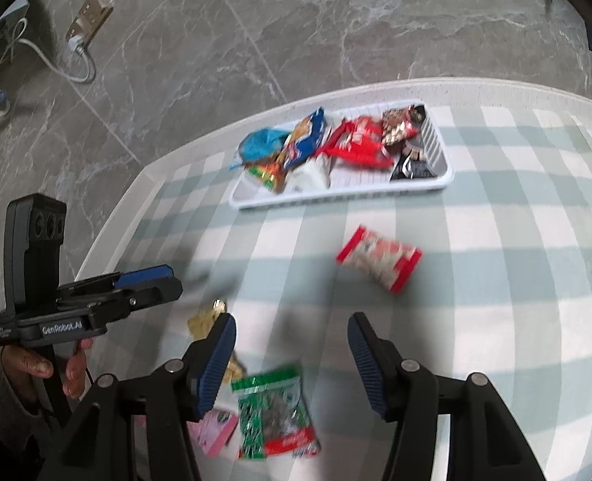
The surface at column 355, row 396 appears at a camera distance of 161mm.
The depth at the surface at column 158, row 347 is 268mm.
Of the surface at column 153, row 300 and the surface at column 145, row 253, the shallower in depth is the surface at column 153, row 300.
The distance between the lens and the surface at column 369, row 252 is 214mm.
Of the surface at column 316, row 55 and the surface at column 329, row 346, the lower depth value goes to the surface at column 329, row 346.
